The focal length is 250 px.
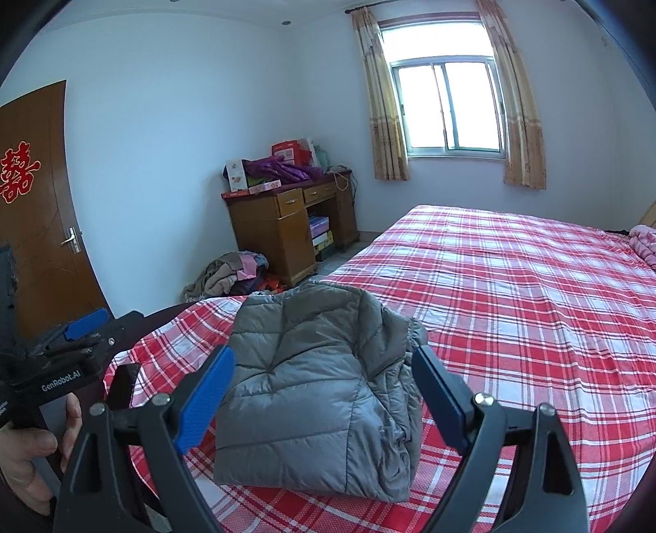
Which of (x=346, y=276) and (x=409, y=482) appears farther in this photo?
(x=346, y=276)

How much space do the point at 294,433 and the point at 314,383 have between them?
0.241ft

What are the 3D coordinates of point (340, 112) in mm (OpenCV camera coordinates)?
(198, -1666, 2091)

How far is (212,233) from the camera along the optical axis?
1836 mm

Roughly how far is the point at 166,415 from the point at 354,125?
2.58 m

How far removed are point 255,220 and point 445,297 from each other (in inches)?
61.74

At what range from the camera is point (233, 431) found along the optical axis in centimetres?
27.3

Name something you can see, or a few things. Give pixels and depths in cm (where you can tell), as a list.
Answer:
- brown door (41, 213)
- wooden desk (287, 230): 175.8 cm

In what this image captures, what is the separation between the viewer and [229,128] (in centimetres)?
172.8

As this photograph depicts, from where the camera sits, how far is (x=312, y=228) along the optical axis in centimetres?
205.2

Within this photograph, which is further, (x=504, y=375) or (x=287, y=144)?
(x=287, y=144)

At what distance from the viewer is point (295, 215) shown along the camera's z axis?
1.80m

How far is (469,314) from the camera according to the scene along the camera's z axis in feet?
1.53

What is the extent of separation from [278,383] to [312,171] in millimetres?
1867

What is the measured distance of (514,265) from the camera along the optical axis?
61.0 centimetres

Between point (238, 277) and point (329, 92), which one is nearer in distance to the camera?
point (238, 277)

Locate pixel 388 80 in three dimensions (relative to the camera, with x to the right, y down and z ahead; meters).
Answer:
(0.593, -1.754, 1.626)

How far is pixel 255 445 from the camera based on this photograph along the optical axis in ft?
0.82
